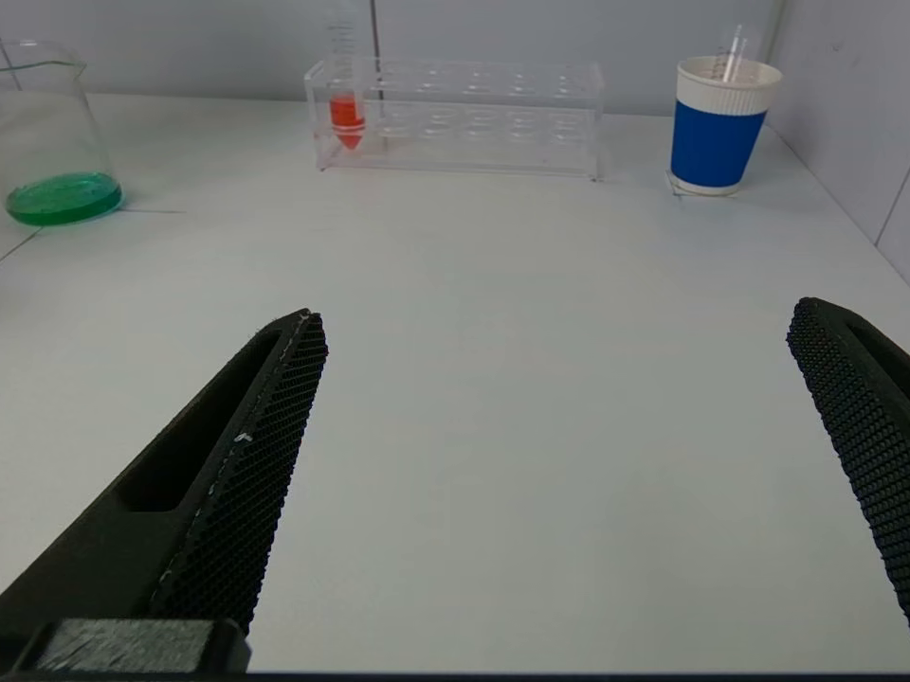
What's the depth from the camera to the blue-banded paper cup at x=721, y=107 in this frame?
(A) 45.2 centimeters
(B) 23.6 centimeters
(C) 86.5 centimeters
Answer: A
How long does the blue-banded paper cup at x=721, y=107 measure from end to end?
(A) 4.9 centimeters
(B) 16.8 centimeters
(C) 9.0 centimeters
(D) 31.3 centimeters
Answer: C
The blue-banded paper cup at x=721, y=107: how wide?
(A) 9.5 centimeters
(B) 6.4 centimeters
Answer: B
